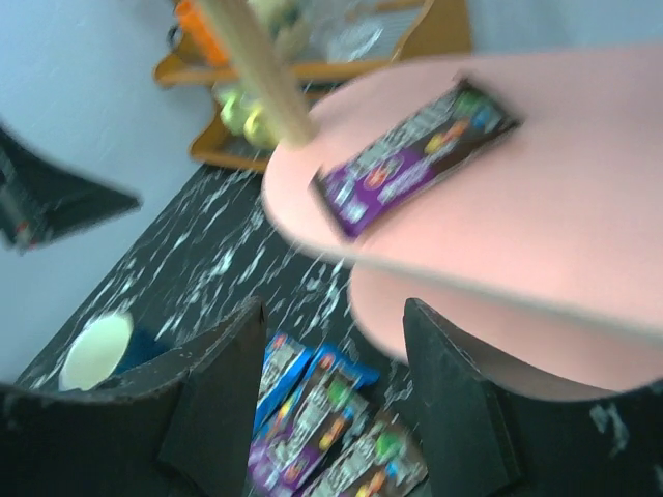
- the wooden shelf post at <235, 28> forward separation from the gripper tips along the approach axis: 17.5 cm
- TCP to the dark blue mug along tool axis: 10.1 cm
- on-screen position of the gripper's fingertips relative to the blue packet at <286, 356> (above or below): Above
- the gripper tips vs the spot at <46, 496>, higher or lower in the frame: Higher
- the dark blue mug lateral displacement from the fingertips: 21.4 cm to the left
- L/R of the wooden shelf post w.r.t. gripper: Left
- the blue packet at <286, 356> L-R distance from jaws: 4.8 cm to the left
